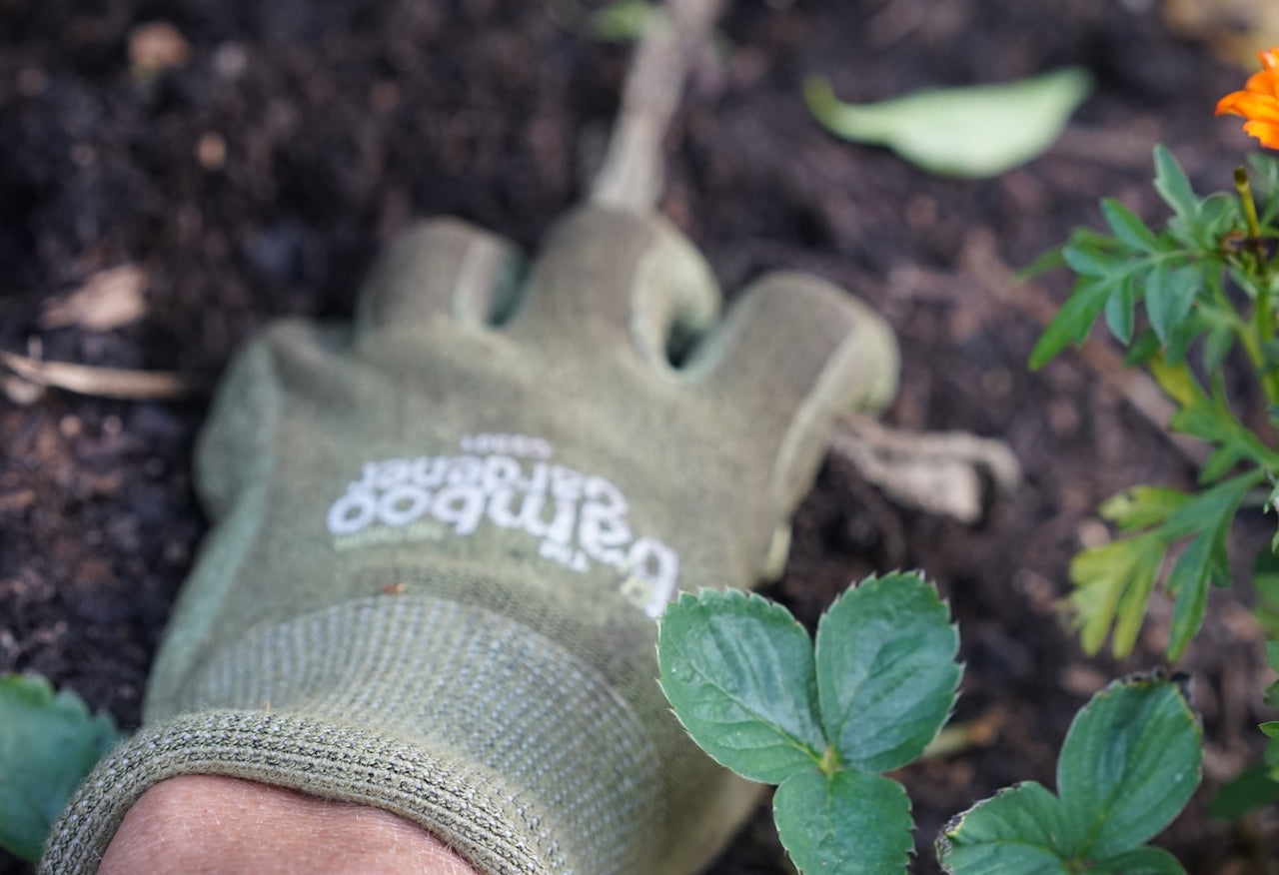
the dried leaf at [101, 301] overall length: 2.7 cm
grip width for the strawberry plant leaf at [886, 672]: 2.6 cm
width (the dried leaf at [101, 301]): 1.3 cm
